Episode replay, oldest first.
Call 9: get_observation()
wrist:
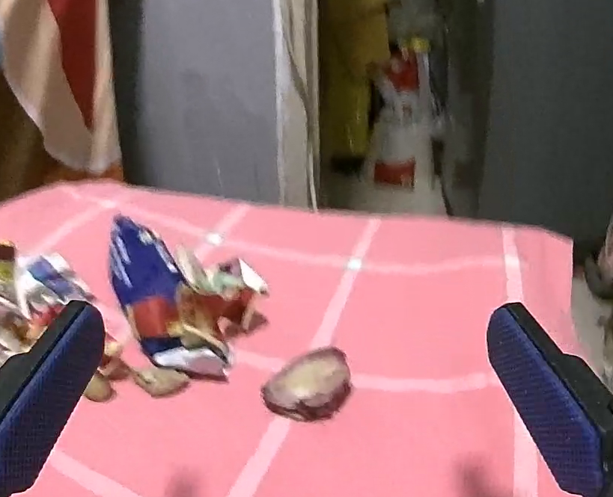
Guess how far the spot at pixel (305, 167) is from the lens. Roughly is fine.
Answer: 0.71 m from the camera.
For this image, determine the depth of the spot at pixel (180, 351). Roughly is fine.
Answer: About 0.23 m.
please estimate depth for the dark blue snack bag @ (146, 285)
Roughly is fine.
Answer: Maybe 0.27 m.
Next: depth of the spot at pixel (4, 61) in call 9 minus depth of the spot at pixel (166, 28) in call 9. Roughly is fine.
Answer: Roughly -0.25 m.
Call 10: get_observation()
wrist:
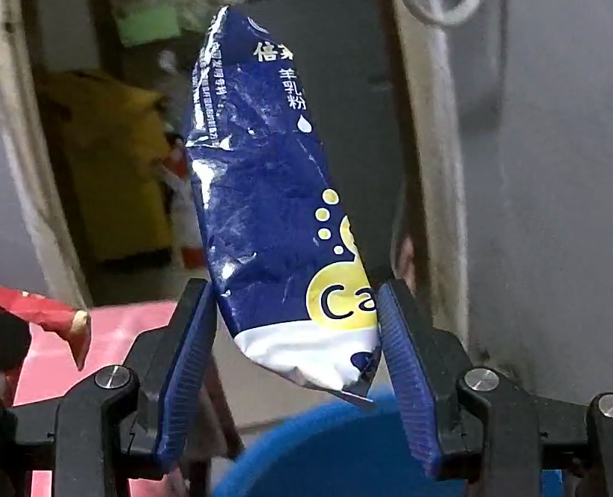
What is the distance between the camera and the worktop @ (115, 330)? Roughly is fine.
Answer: Around 0.38 m.
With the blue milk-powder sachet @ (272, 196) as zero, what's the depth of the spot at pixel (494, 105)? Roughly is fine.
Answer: Approximately 0.62 m.
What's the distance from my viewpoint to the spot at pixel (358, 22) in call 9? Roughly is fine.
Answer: Somewhere near 1.39 m.
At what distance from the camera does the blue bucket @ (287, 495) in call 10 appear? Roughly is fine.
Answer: 0.36 m from the camera.
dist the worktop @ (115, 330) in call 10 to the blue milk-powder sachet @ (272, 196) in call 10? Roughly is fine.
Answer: I'd say 0.30 m.
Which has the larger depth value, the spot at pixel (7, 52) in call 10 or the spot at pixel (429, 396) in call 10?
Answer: Looks like the spot at pixel (7, 52) in call 10.
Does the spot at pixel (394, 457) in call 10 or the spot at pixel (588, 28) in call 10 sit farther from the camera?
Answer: The spot at pixel (588, 28) in call 10, it's more distant.
